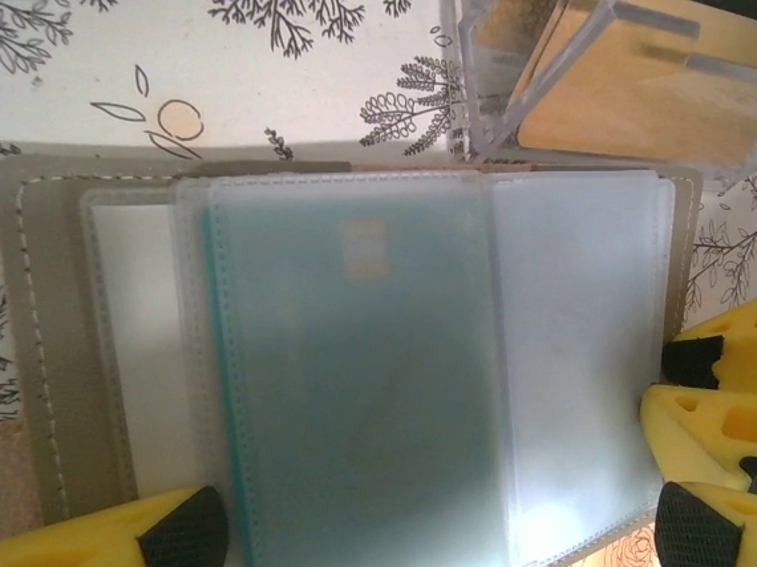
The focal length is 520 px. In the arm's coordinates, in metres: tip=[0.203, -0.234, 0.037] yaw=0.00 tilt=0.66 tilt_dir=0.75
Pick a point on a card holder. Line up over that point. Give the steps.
Card holder: at (33, 345)
Where the gripper would land: (403, 485)
Gap right in the picture ~ -0.063 m
Gap up in the picture ~ 0.031 m
Picture right, in the arm's axes = (cos(yaw), sin(yaw)) = (cos(0.00), sin(0.00)) = (1.000, 0.000)
Picture up, in the arm's axes = (-sin(yaw), cos(yaw)) = (0.000, 1.000)
Move = gap right * picture right + gap up * picture up = -0.063 * (1.000, 0.000) + 0.031 * (0.000, 1.000) = (-0.063, 0.031) m
Target = tip + move = (0.203, -0.234) + (-0.063, 0.031) = (0.140, -0.203) m
Length of the move = sqrt((-0.063)**2 + 0.031**2) = 0.070 m
Lined up to begin with (within 0.02 m)? 0.070 >= 0.02, so no
